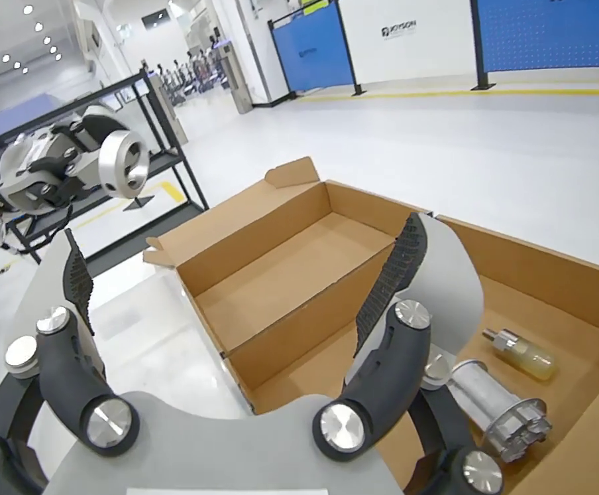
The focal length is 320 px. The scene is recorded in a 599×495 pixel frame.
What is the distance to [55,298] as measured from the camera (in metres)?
0.081

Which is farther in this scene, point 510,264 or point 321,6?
point 321,6

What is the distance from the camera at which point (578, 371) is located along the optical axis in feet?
1.053

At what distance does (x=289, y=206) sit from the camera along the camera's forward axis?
0.579 metres

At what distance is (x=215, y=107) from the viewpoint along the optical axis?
4.731m

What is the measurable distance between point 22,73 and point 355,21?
527.5 cm

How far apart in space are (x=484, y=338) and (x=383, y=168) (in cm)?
193.0

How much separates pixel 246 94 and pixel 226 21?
1.001m

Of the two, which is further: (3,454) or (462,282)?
(462,282)

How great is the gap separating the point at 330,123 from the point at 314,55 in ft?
3.978

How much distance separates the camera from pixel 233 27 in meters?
3.555

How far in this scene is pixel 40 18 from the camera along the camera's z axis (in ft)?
13.804

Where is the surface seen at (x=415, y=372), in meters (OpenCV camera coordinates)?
(0.024, 0.027, 0.077)

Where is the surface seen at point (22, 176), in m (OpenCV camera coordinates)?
(-0.213, -0.052, 0.209)

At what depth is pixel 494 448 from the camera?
0.268 meters

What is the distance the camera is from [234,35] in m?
3.635

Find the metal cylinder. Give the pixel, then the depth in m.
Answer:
[495, 405], 0.274 m

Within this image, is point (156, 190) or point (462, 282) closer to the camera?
point (462, 282)
